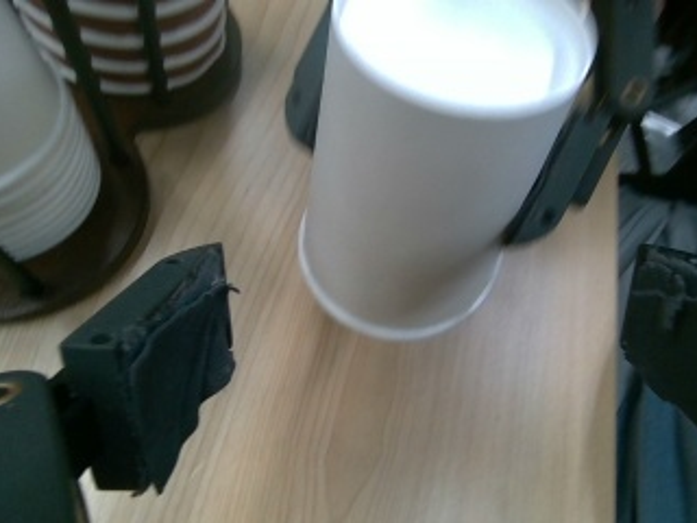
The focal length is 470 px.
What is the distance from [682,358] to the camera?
0.255 feet

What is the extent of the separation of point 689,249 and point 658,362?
0.254 m

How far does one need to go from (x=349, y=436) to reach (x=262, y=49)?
0.214m

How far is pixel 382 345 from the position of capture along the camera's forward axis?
0.714 ft

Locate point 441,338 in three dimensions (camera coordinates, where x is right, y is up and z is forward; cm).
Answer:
(4.5, -3.7, 22.5)

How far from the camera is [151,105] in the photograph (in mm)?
229

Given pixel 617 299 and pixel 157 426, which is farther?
pixel 617 299

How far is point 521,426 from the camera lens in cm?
21.6

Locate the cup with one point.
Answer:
(430, 173)

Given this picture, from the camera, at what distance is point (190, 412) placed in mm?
81

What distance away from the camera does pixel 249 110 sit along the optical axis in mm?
254

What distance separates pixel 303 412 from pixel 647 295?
0.484 ft

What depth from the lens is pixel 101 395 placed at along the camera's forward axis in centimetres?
6.5

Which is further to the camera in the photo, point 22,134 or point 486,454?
point 486,454

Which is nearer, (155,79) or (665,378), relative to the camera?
(665,378)

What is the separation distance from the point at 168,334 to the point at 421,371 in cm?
16.1

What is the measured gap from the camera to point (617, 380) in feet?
0.782

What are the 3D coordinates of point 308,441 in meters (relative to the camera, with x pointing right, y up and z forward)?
(-0.016, -0.074, 0.196)
